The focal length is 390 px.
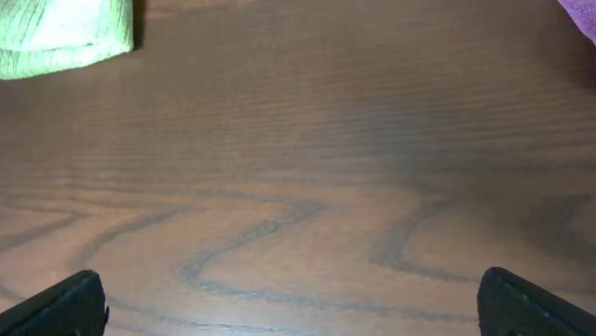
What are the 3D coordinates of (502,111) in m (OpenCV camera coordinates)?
(0.135, -0.037, 0.256)

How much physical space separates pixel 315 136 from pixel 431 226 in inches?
3.90

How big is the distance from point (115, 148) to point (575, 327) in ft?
1.059

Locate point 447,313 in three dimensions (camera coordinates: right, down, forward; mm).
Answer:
(89, 86, 233)

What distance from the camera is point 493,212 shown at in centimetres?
24.2

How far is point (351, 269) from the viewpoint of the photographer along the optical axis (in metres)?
0.252

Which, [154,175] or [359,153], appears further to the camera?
[154,175]

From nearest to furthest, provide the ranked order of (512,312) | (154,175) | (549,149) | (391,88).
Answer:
(512,312) → (549,149) → (391,88) → (154,175)

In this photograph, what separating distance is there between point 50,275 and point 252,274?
16.9 cm

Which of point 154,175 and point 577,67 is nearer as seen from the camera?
point 577,67

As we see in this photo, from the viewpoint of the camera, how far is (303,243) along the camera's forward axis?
26.3 centimetres

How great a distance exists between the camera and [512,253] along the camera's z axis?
23.4 centimetres

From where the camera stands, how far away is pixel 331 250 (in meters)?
0.258

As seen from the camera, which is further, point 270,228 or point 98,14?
point 98,14

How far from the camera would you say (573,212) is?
233 mm

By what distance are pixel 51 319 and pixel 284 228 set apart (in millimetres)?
197

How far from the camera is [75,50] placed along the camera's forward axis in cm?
33.4

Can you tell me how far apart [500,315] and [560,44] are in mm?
246

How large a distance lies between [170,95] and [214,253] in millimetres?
137

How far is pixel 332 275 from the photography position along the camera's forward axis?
25.3 cm

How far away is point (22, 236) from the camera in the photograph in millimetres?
315

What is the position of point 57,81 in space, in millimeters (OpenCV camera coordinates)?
(-226, -81, 351)

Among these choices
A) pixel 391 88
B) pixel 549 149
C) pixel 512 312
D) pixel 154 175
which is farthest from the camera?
pixel 154 175
